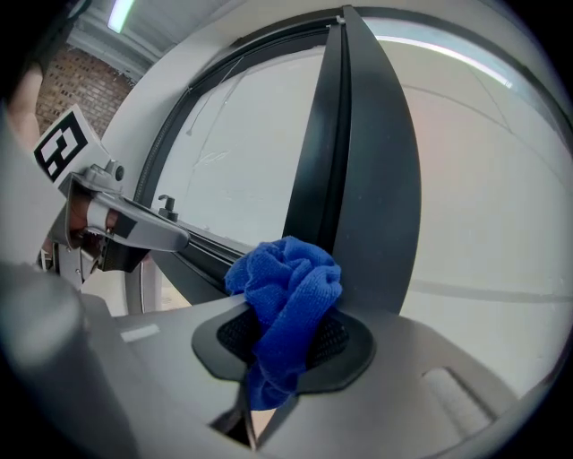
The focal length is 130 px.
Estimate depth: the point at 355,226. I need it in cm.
10 cm

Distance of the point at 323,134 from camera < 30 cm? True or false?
true

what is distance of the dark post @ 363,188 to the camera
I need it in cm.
10 cm

